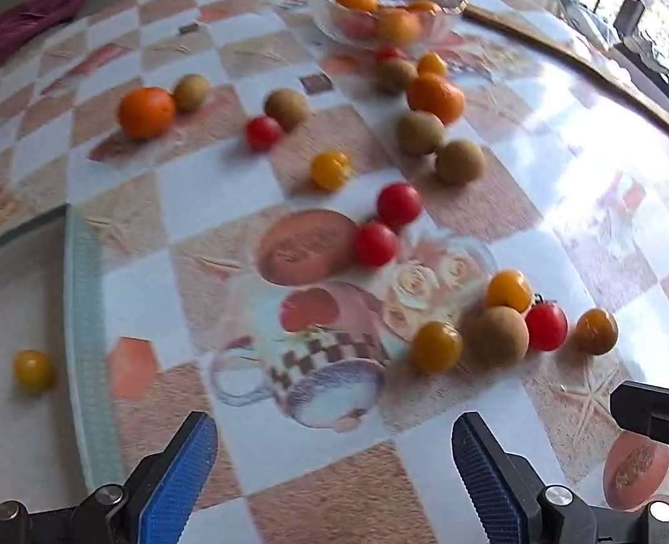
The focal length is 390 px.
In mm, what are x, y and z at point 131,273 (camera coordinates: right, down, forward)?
(-105, -2, 181)

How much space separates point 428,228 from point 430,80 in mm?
94

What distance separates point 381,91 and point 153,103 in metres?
0.150

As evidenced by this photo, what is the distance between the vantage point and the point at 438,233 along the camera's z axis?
0.628 feet

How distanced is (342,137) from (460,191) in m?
0.076

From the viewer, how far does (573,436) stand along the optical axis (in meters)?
0.142

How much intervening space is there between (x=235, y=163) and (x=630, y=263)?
0.246m

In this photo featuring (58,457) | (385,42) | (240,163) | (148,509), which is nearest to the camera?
(148,509)

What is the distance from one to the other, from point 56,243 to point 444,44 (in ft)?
1.065

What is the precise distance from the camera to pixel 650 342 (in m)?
0.163

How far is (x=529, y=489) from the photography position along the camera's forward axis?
0.225 ft

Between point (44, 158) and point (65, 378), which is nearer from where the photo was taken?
point (65, 378)

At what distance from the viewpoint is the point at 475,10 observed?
30.7cm

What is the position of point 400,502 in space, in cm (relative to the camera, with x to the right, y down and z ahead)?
(2.7, 9.2, 13.3)

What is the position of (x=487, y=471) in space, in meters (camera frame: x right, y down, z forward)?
(0.038, 0.048, 0.081)

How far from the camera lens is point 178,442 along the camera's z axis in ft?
0.289

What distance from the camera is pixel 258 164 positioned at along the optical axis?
0.698 ft

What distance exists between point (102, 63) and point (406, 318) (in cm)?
36.6

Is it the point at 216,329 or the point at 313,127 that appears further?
the point at 313,127

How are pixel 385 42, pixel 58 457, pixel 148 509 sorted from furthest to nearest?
pixel 385 42, pixel 58 457, pixel 148 509

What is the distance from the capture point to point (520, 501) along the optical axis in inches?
2.55

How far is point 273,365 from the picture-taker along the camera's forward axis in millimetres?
160

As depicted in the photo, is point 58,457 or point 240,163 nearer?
point 58,457
